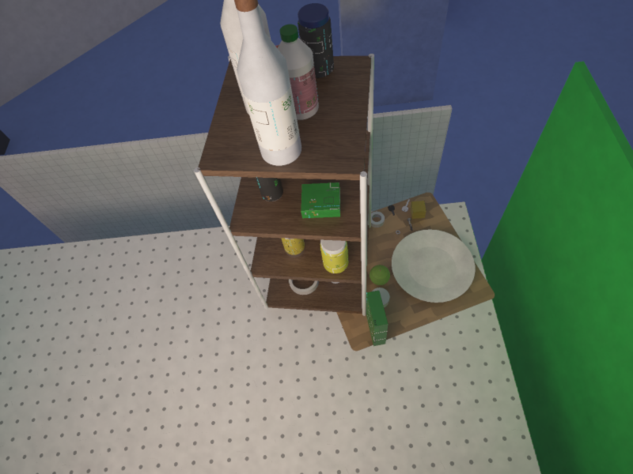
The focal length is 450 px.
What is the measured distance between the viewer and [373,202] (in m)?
2.109

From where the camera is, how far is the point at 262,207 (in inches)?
41.40

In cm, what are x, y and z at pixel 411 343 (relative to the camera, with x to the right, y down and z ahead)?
(27.5, 30.9, 132.3)

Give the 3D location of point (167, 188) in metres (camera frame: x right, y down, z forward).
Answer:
(-0.630, -0.206, 1.922)

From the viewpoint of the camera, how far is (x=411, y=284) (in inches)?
55.22

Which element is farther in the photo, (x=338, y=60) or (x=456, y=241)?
(x=456, y=241)

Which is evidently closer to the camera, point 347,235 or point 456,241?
point 347,235

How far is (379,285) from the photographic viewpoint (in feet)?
4.669

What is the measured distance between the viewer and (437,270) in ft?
4.680

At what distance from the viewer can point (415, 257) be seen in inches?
57.36

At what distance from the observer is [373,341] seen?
1.312m

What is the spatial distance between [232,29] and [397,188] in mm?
1396

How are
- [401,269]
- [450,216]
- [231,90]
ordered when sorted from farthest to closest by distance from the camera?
[450,216], [401,269], [231,90]

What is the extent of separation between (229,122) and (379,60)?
205.5 centimetres

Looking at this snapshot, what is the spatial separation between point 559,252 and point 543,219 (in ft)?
0.399

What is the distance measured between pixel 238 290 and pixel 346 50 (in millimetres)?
1756

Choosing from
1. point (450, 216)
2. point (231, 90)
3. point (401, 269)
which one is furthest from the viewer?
point (450, 216)

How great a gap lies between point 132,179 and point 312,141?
126.0 centimetres

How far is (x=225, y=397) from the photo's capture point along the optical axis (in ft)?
4.243

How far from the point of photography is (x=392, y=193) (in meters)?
2.053

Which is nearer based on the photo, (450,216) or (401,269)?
(401,269)

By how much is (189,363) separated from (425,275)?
766mm

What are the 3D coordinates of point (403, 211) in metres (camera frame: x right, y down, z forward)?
(0.298, -0.088, 1.550)
